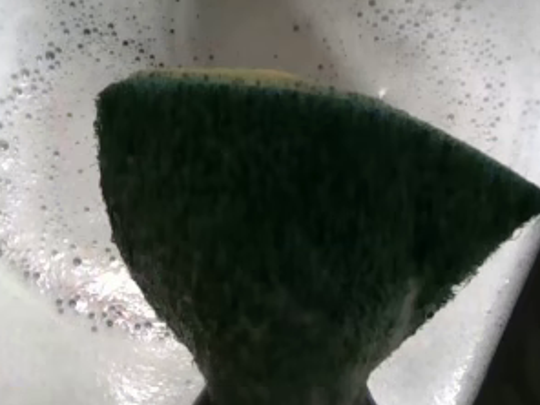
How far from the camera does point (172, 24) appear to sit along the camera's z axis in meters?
0.165

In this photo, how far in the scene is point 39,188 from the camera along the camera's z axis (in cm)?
17.5

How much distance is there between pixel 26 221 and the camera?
17.7 centimetres

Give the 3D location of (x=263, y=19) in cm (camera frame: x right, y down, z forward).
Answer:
(-0.2, -5.1, 16.5)

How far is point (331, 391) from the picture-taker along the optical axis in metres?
0.079

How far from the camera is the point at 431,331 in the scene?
0.188m

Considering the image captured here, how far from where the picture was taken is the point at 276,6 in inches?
6.46

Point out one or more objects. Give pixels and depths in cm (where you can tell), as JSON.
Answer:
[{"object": "white-grey tray", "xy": [59, 99], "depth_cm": 16.9}, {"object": "green sponge", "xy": [289, 228]}]

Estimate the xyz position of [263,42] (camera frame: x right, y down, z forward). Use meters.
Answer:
(-0.002, -0.045, 0.167)

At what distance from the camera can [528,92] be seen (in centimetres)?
16.9

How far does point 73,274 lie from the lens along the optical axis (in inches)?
7.13

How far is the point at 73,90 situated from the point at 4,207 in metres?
0.041

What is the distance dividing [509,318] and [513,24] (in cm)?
9.0

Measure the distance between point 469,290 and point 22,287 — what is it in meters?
0.138

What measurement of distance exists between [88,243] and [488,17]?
0.133m
